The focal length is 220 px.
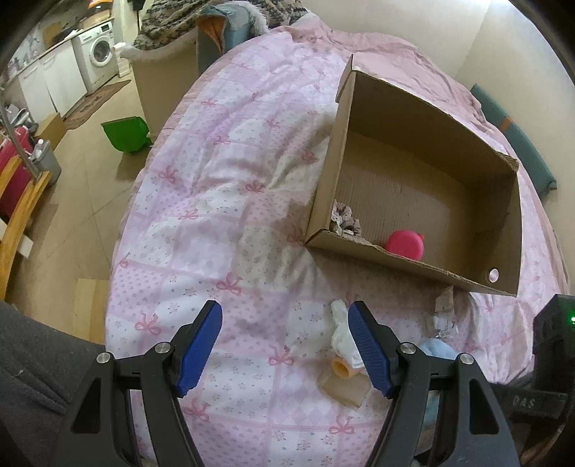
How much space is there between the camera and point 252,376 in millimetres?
167

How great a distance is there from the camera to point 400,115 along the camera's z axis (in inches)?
8.16

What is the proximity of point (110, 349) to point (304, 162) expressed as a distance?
1.033 ft

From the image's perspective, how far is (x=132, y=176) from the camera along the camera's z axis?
0.81m

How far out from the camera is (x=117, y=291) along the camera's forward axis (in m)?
0.17

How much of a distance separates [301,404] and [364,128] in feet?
1.08

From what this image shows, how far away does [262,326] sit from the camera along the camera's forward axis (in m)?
0.19

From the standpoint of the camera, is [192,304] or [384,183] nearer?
[192,304]

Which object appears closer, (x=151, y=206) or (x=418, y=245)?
(x=418, y=245)

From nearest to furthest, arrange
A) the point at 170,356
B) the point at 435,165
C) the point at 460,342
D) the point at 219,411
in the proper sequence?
the point at 170,356 → the point at 219,411 → the point at 460,342 → the point at 435,165

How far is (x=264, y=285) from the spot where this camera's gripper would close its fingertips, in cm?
8.2

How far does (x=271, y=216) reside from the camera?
0.778ft

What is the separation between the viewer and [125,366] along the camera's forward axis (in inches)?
2.37

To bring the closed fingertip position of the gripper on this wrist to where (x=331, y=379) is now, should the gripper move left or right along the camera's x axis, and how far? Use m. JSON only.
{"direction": "right", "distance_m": 0.043}

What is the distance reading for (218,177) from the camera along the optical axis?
0.26 metres

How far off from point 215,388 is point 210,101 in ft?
1.20

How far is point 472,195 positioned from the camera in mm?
270

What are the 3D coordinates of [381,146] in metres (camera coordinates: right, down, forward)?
(0.136, -0.139, 0.271)

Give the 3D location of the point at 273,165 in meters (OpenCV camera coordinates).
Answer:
(-0.015, -0.106, 0.283)

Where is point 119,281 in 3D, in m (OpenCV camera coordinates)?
(-0.168, 0.038, 0.177)

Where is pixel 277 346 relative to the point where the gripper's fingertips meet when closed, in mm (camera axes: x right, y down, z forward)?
(-7, 59, 57)

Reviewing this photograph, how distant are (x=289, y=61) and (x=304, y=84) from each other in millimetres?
111

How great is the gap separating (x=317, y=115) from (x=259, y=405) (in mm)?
424

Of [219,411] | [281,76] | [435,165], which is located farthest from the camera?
[281,76]

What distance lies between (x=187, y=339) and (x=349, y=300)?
17.4cm

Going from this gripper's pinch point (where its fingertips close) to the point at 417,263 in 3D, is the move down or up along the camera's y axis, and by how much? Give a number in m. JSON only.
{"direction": "up", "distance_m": 0.019}

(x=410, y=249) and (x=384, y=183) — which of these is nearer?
(x=410, y=249)
